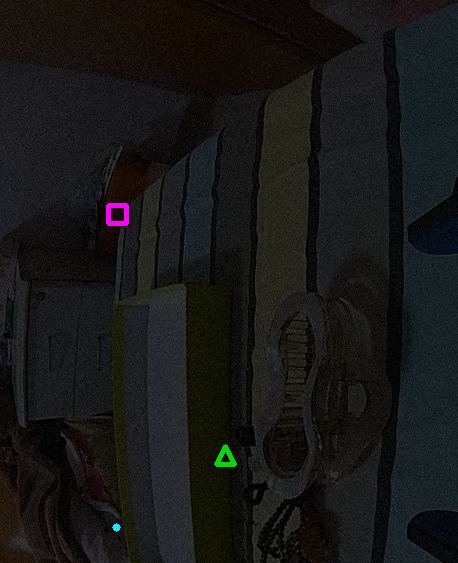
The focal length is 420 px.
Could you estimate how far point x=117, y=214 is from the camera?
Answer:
The distance between the lens and point x=117, y=214 is 126.2 centimetres.
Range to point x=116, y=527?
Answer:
The distance from the camera to point x=116, y=527 is 82.8 centimetres.
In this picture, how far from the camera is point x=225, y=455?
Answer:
The range from the camera to point x=225, y=455 is 26.1 centimetres.
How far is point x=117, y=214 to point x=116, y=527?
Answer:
The estimated distance from point x=116, y=527 to point x=117, y=214 is 88.3 centimetres.
